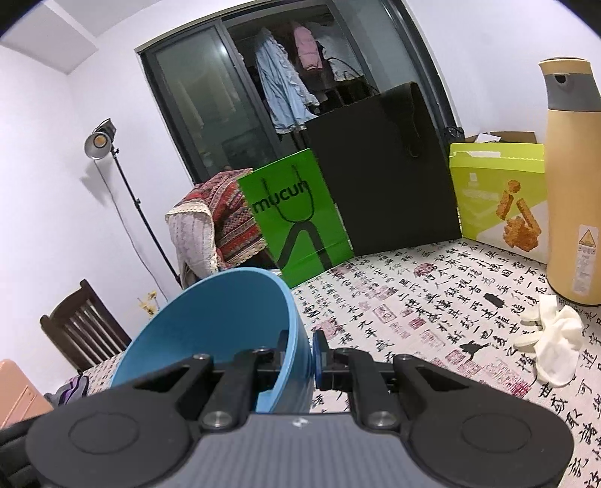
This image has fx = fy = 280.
**Question:** Give the depth of the green bag at (297, 218) relative to the camera. [meters] Digits only.
**Answer:** 0.600

**Question:** How much does the green bag at (297, 218) measure along its longest side (meters)? Digits only.
**Answer:** 0.273

**Question:** Give me the width of the green bag at (297, 218), please. [meters] Digits only.
**Answer:** 0.173

**Question:** Is the black bag at (383, 173) nearer the camera than the yellow-green box, or is it the reverse?
**Answer:** yellow-green box

